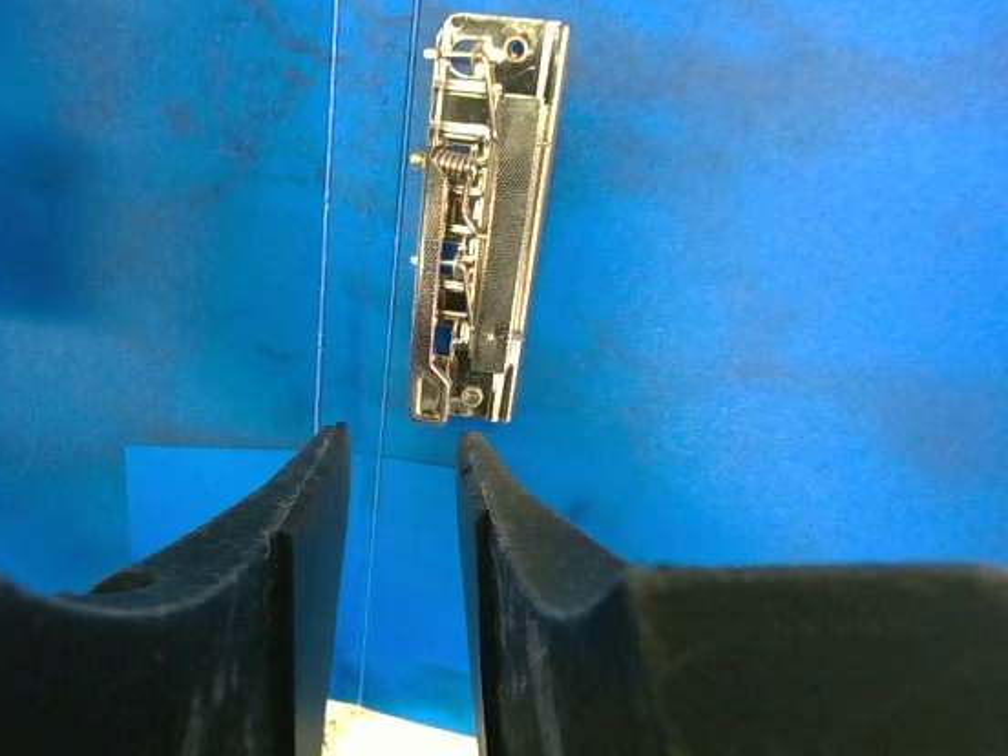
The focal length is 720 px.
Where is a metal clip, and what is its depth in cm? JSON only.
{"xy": [486, 157], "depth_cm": 17.1}
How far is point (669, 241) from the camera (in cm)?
18.3
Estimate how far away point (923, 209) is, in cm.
17.8
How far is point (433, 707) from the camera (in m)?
0.239
